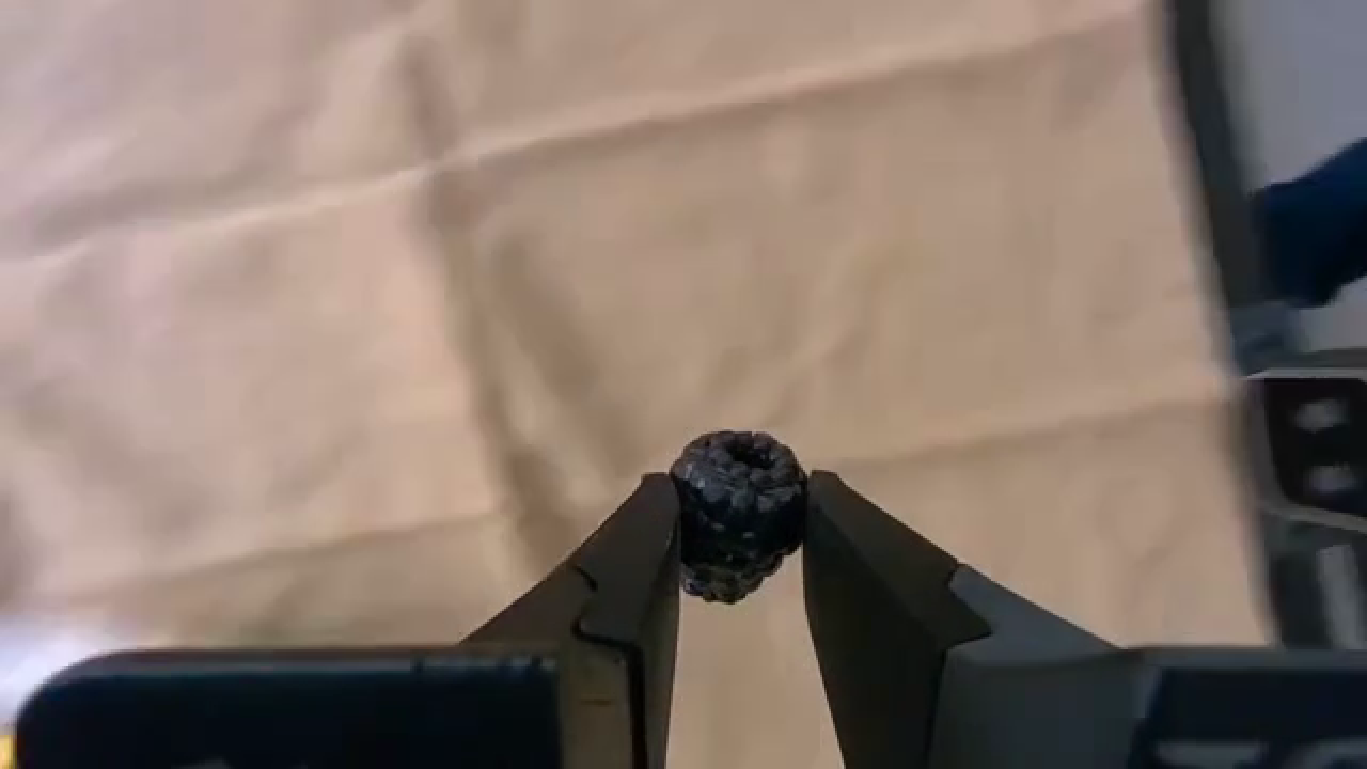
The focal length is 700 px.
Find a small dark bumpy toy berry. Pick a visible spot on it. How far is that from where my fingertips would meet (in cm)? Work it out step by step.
Where the fingertips would meet: at (751, 512), depth ~ 11.0 cm
Small dark bumpy toy berry: at (737, 473), depth ~ 9.8 cm
Forward = object depth - fingertip depth = 9.8 - 11.0 = -1.2 cm
Right of the fingertips ~ -0.3 cm
Down from the fingertips ~ -0.7 cm
Straight-line distance = sqrt(forward**2 + right**2 + down**2) = sqrt((-1.2)**2 + (-0.3)**2 + (-0.7)**2) = 1.4 cm
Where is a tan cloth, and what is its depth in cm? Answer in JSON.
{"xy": [438, 246], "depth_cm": 21.5}
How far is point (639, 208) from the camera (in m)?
0.215
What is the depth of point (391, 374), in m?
0.215
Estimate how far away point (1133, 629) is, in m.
0.215
